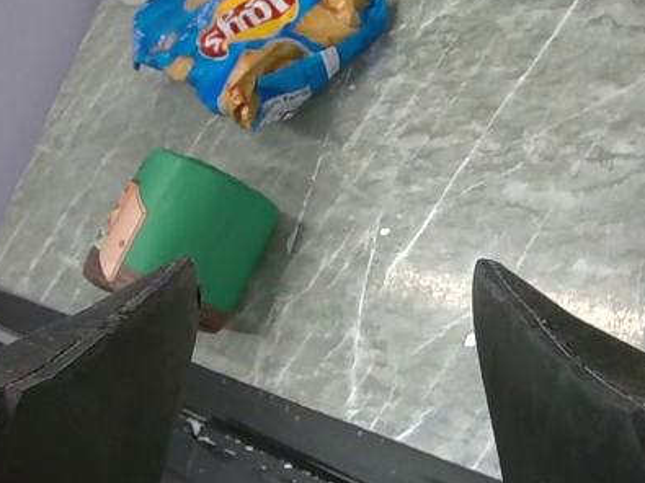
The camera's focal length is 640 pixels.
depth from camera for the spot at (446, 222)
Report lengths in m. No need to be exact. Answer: Somewhere near 0.44 meters.
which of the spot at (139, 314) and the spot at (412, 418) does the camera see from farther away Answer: It's the spot at (412, 418).
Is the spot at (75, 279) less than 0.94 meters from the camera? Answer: Yes.
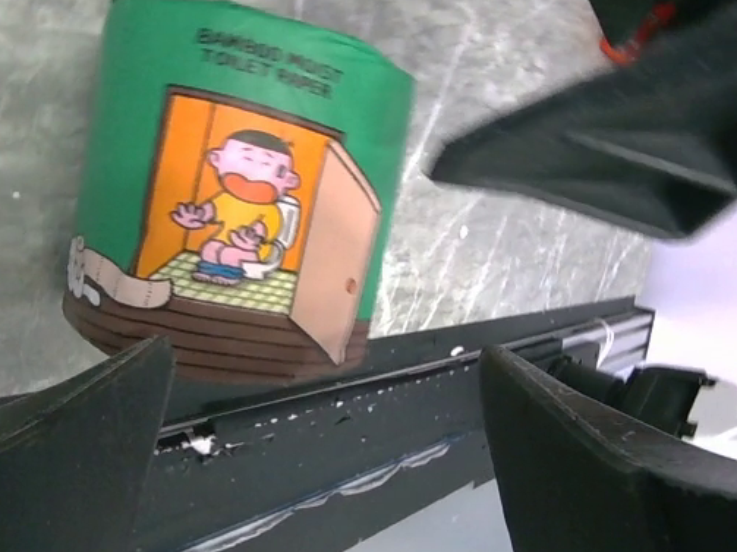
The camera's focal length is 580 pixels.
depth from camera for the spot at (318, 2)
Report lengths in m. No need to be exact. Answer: Somewhere near 0.29 meters.
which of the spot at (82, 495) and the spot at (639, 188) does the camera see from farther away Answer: It's the spot at (639, 188).
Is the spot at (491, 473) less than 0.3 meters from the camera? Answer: No.
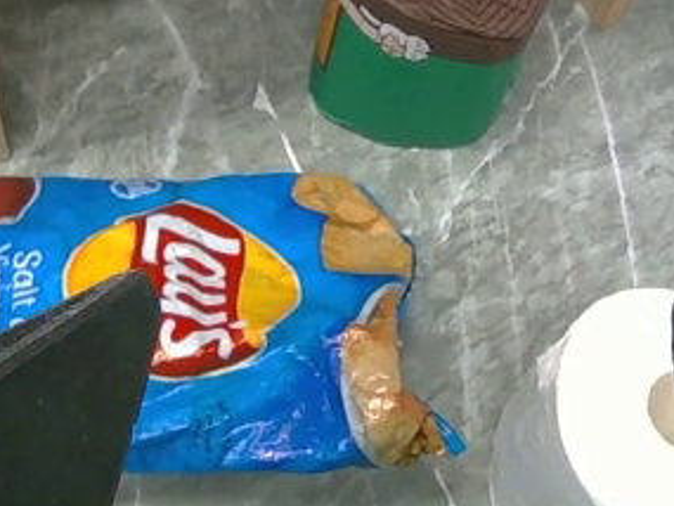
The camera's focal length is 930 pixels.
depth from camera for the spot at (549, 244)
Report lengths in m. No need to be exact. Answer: Somewhere near 0.51 meters.
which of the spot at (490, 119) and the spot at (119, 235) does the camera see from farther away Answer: It's the spot at (490, 119).
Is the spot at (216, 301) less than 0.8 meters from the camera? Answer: Yes.
